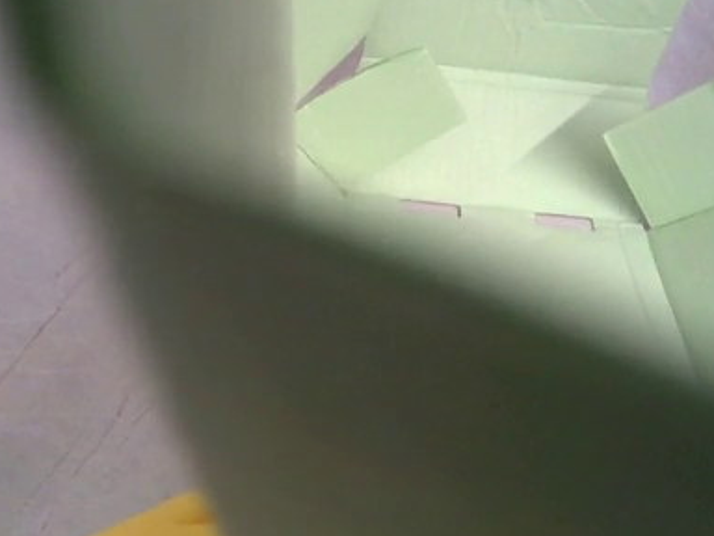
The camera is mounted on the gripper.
Query: So how far away from us is the point at column 454, row 345 in this picture? Use a full sentence.
Result: The distance from the camera to the point at column 454, row 345 is 21.1 cm.
Query: Measure the straight-line distance from the point at column 463, row 177 to the point at column 625, row 203. Use a full sentence.
Result: The distance from the point at column 463, row 177 to the point at column 625, row 203 is 5.4 cm.
Query: Estimate the distance from the camera to the point at column 620, row 250. Use a full sentence.
Result: Along the camera's viewing axis, the point at column 620, row 250 is 24.2 cm out.
Query: So how far away from us is the point at column 179, row 187 in this picture? Use a full sentence.
Result: Relative to the camera, the point at column 179, row 187 sits at a depth of 21.2 cm.
Query: What's the range from the camera to the point at column 625, row 203? Use a full sentence.
Result: Seen from the camera, the point at column 625, row 203 lies at a depth of 24.7 cm.
Query: What depth does the camera see the point at column 633, row 309 at? Use a full sentence.
Result: The distance between the lens and the point at column 633, row 309 is 23.0 cm.
Query: What's the camera's distance to the point at column 605, row 280? Use a full sentence.
Result: From where the picture was taken, the point at column 605, row 280 is about 23.4 cm away.
Query: Give the 3D distance separating the point at column 454, row 345 and the point at column 620, row 250. Use a full sentence.
Result: The point at column 454, row 345 and the point at column 620, row 250 are 6.9 cm apart.
